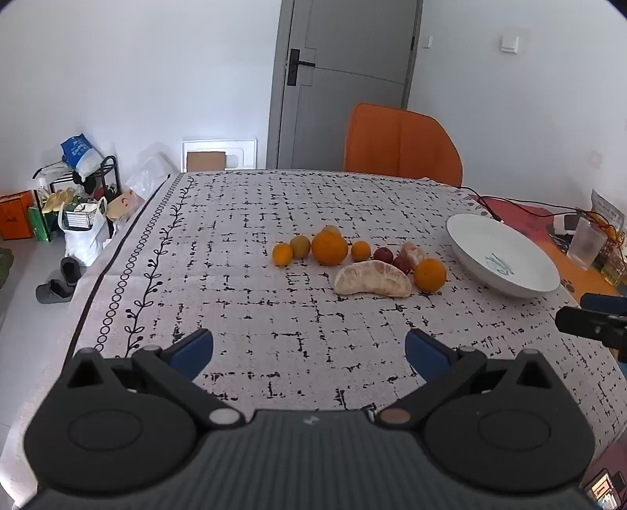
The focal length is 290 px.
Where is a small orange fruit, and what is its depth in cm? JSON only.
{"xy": [430, 273], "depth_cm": 31.0}
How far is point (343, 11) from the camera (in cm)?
125.3
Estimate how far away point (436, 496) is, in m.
0.034
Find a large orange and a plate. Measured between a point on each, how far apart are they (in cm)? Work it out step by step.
Large orange: pixel (329, 248), depth ≈ 32.7 cm
Plate: pixel (495, 252), depth ≈ 41.4 cm
Offset in the image plane ≈ 28.4 cm
Depth offset = 41.4 − 32.7 = 8.7 cm
Distance = √(offset in the image plane² + depth offset²) = √(28.4² + 8.7²) = 29.7 cm
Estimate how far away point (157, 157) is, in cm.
146.4
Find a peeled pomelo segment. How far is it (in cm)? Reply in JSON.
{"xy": [375, 277], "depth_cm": 31.2}
